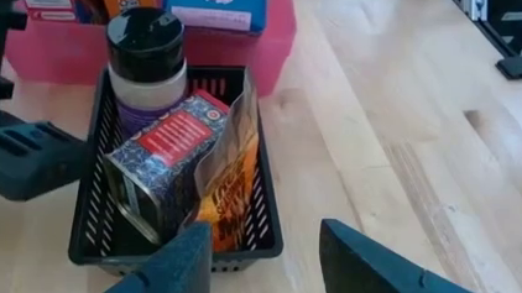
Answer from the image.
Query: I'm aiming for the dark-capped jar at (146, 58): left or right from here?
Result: left
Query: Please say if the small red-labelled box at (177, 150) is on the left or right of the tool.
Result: left
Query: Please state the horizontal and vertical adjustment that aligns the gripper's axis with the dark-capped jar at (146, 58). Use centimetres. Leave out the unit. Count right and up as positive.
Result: [-5.4, 3.4]
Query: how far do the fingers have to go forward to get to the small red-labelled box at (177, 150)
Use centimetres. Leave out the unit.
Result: 12.4
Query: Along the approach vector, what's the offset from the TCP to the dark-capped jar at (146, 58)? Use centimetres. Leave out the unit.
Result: 13.0
